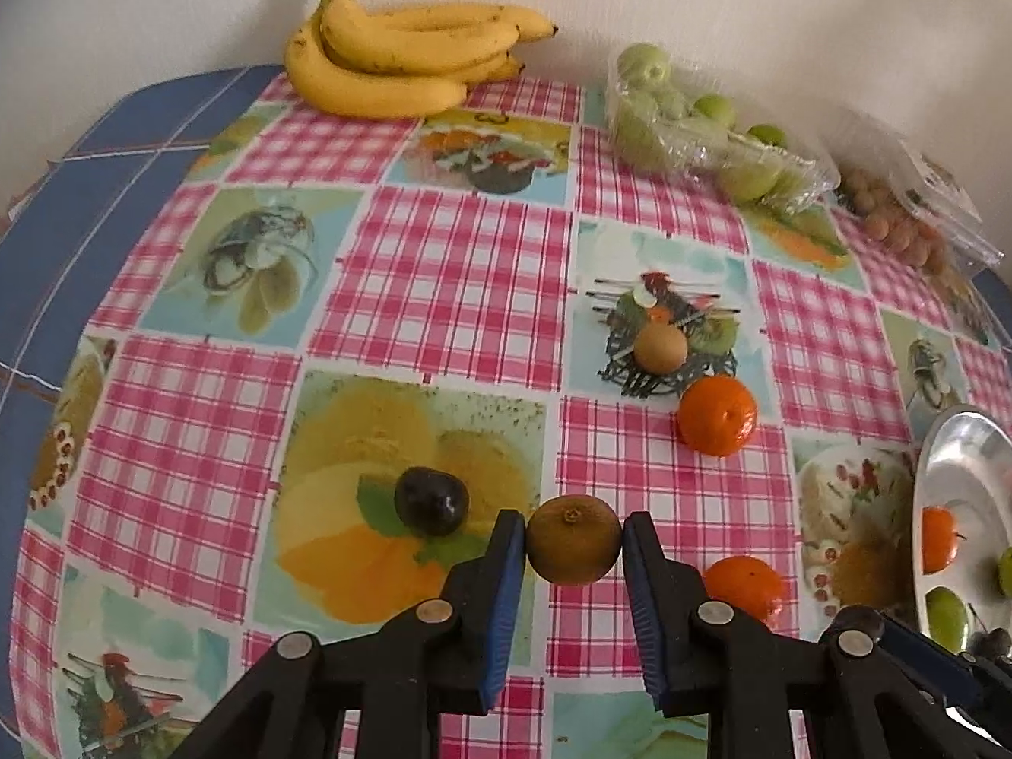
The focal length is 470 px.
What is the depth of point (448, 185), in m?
0.26
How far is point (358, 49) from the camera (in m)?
0.25
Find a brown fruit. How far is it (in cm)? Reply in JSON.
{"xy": [575, 535], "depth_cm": 11.5}
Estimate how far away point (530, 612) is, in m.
0.17
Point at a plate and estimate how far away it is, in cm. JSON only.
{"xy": [959, 456], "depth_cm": 25.8}
